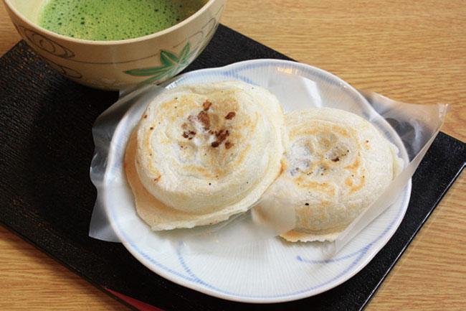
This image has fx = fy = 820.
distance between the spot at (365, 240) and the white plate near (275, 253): 4.4 cm.
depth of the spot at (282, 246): 40.2 cm.
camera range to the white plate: 40.0 cm.
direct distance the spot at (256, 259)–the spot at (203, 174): 4.8 cm.
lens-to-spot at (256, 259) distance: 39.9 cm.
